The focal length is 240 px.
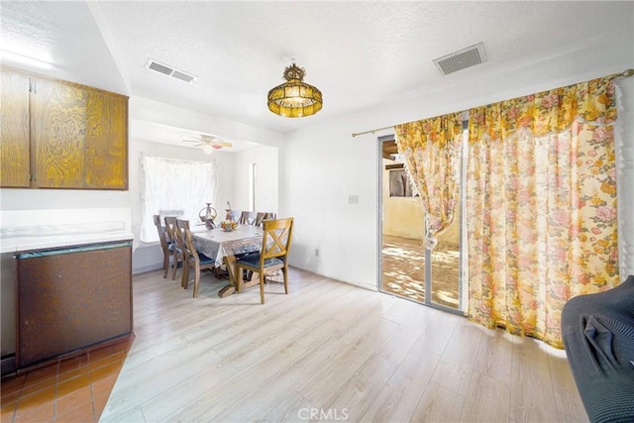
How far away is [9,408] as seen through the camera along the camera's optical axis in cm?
142

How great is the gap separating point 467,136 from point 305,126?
8.01 ft

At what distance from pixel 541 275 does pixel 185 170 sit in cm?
546

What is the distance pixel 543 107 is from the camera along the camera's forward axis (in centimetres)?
199

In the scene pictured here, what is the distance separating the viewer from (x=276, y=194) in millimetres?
4555

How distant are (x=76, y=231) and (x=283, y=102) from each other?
2.15 m

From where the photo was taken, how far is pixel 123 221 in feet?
7.76

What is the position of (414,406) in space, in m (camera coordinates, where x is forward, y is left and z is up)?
(1.45, -0.59, -1.19)

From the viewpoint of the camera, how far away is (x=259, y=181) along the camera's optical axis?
17.7 ft

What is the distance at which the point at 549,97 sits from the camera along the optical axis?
197 centimetres

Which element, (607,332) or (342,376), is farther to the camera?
(342,376)

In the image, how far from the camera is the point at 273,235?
9.35ft

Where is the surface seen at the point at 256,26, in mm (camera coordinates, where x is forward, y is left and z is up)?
(1674, 429, 1303)

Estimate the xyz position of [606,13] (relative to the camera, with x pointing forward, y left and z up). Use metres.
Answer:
(1.57, -1.91, 1.30)

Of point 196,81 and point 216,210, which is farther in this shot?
point 216,210

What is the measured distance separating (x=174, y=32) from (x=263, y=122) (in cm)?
206

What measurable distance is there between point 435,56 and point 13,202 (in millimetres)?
3597

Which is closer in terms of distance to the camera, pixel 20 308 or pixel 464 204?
pixel 20 308

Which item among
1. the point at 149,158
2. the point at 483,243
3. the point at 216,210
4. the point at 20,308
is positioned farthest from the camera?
the point at 216,210

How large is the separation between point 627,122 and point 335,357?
279 cm

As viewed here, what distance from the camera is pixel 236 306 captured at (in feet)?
8.99

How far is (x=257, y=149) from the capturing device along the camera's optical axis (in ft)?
17.1

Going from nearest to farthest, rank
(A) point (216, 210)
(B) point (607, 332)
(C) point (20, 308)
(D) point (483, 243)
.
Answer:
(B) point (607, 332), (C) point (20, 308), (D) point (483, 243), (A) point (216, 210)
